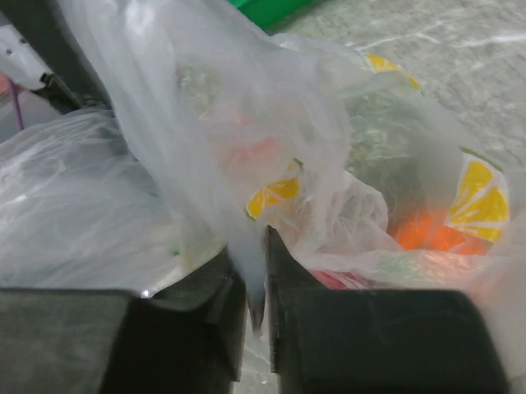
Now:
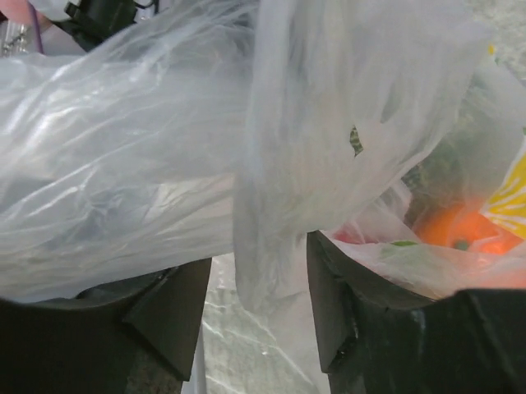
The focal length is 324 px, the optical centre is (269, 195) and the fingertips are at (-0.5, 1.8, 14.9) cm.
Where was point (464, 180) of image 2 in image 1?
[426, 196]
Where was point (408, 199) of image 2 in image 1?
[387, 216]
